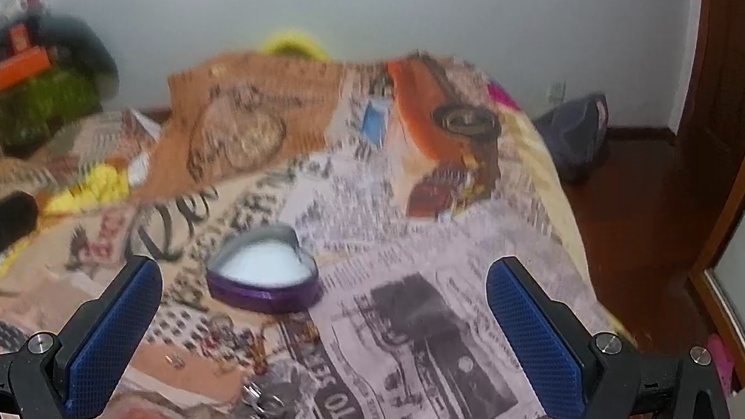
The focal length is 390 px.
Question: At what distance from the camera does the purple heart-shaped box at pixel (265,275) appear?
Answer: roughly 333 millimetres

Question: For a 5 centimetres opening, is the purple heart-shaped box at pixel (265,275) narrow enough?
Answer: no

